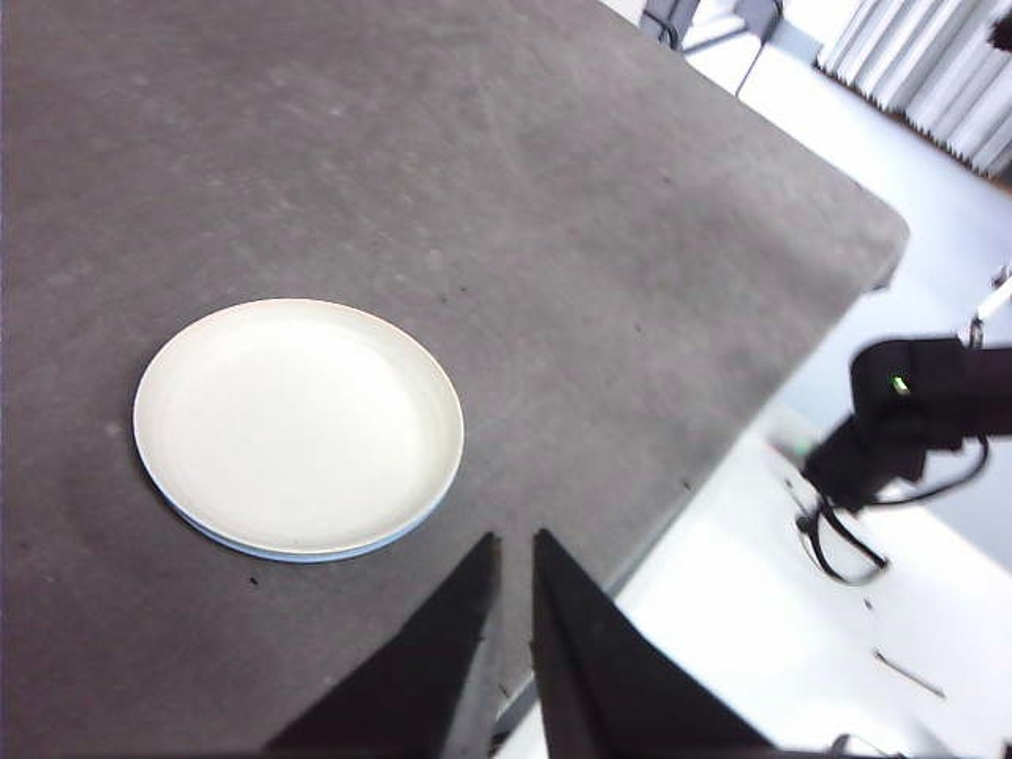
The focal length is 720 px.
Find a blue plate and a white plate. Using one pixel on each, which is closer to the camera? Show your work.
Blue plate: pixel (302, 554), depth ~ 43.0 cm
White plate: pixel (298, 424), depth ~ 49.4 cm
Comparison: 43.0 < 49.4
Closer to the camera: blue plate
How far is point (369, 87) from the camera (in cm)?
77.6
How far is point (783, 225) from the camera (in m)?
0.849
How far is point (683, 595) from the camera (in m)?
0.502
